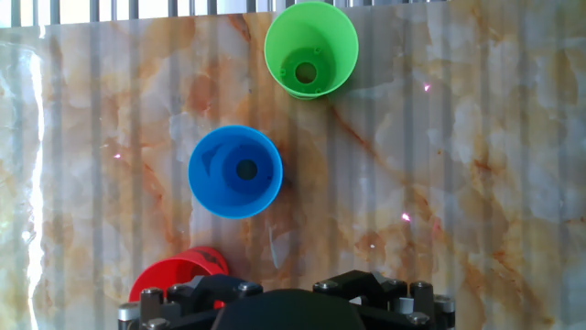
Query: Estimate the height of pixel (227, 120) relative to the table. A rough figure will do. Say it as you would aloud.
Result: zero inches
